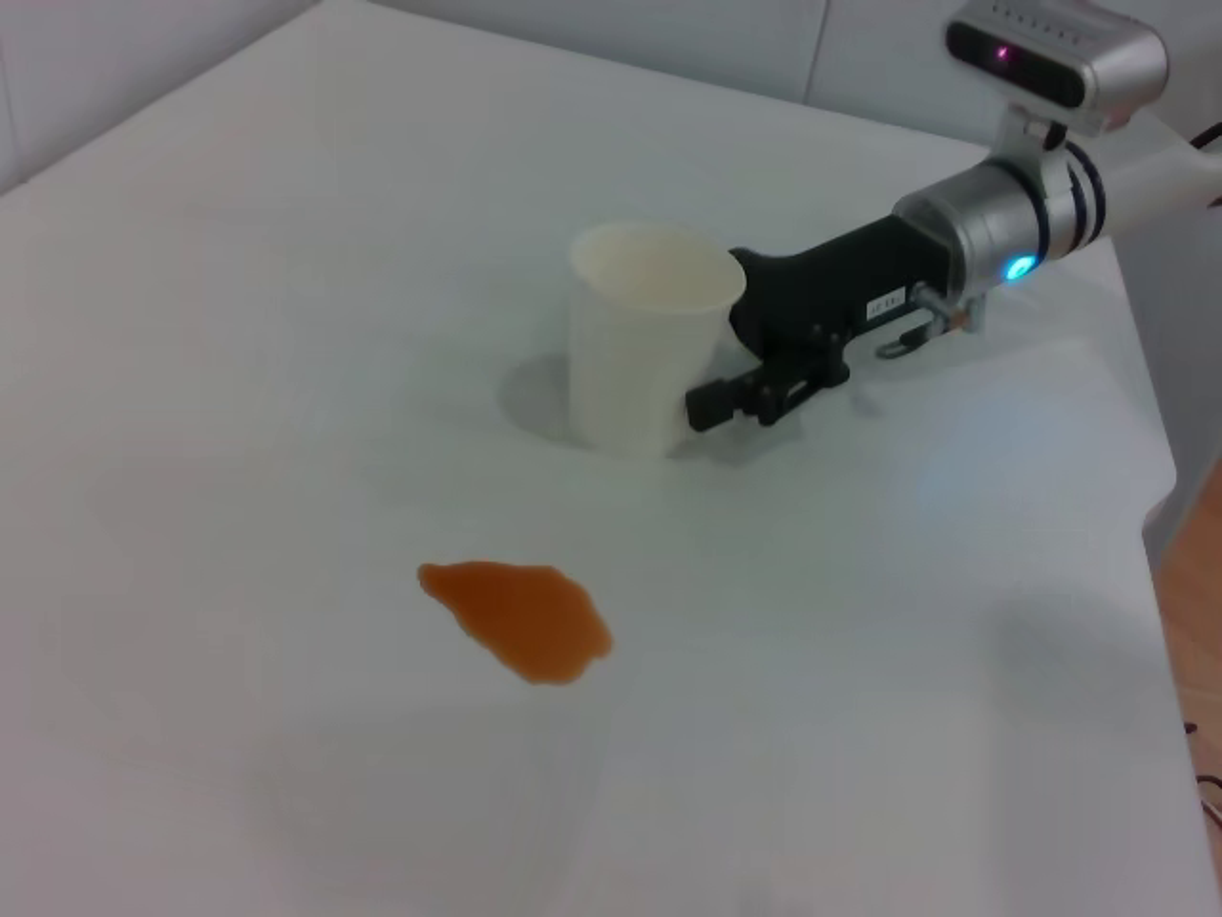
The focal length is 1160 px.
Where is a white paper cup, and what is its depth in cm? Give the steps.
Position in the image: (634, 348)
Endpoints: (657, 224), (657, 455)
Apparent size = 455 - 224 = 231 px
Physical size ≈ 9.8 cm
Distance from the camera = focal length * physical size / apparent size = 1160 * 9.8 / 231 = 49.2 cm
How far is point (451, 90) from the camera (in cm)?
79.1
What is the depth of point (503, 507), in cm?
46.0
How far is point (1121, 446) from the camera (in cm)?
56.8
